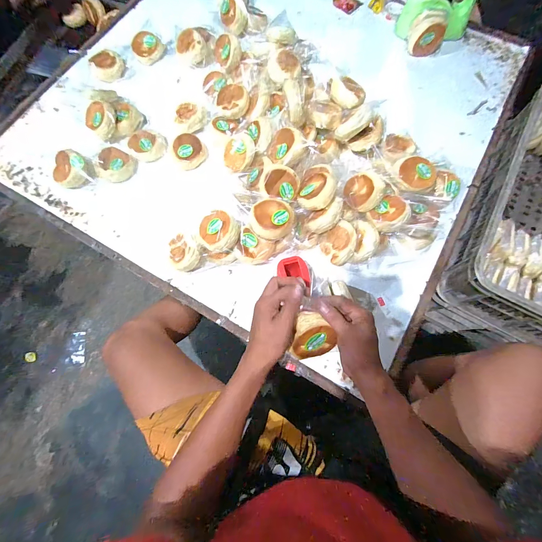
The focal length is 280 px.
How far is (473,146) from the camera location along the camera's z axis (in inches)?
29.92

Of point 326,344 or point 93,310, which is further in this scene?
point 93,310

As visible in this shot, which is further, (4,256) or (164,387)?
(4,256)

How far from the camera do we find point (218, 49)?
79.7 cm

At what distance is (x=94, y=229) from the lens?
687 mm

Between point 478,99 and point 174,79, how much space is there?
2.932 feet

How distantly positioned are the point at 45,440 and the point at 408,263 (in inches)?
47.38

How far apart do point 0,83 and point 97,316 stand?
968mm

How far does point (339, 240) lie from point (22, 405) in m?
1.12

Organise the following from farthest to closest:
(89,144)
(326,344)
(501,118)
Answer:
(501,118), (89,144), (326,344)

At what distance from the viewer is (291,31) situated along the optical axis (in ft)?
2.54

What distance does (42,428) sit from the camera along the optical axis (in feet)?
2.92

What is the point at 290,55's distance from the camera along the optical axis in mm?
735

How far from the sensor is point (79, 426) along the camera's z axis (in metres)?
0.89

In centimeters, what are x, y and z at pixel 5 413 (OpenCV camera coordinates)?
(-85.6, 46.1, 89.2)

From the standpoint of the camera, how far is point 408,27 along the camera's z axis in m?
0.84

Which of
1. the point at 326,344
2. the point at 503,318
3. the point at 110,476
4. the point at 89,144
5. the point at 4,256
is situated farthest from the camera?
the point at 4,256

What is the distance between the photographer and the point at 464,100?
81.9cm

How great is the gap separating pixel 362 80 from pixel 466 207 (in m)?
0.52

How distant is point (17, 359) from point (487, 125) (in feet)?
5.42

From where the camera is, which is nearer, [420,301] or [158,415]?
[158,415]

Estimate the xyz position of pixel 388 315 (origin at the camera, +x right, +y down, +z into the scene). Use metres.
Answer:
(0.268, 0.101, 0.629)

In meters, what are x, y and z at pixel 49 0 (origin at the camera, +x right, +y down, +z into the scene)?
(-0.842, -1.030, 1.053)
